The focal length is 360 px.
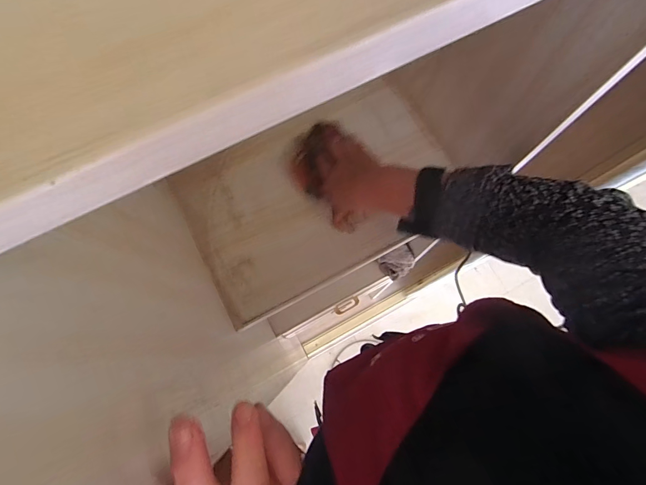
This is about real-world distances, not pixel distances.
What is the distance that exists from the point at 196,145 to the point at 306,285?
403 mm

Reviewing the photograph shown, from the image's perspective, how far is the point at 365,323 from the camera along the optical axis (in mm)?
1779

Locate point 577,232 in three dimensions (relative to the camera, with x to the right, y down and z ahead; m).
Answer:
(0.207, -0.008, 0.292)

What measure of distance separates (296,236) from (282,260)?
0.040 meters

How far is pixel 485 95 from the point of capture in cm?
42.4

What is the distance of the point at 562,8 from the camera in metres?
0.298

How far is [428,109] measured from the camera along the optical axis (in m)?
0.545

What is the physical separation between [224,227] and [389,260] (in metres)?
0.494

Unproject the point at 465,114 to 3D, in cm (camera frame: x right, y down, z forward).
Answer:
(18.8, -16.9, 47.3)

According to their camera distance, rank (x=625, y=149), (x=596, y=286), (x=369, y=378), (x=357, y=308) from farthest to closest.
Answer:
(x=357, y=308) > (x=625, y=149) > (x=369, y=378) > (x=596, y=286)

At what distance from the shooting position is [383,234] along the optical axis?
20.28 inches

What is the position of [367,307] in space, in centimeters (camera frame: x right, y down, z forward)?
(21.8, 31.9, 176.7)

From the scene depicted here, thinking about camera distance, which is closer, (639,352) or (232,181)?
(639,352)

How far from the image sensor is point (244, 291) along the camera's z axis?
493mm

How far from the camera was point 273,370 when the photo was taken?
85.4 cm

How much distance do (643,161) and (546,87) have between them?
0.225m

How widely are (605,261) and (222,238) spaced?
43.5cm

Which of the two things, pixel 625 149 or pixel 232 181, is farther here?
pixel 625 149

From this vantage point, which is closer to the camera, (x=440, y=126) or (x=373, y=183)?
(x=373, y=183)

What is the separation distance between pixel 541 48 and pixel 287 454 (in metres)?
0.398

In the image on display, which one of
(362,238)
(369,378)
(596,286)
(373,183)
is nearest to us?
(596,286)

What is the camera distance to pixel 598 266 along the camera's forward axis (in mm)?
253

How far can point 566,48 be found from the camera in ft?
1.012
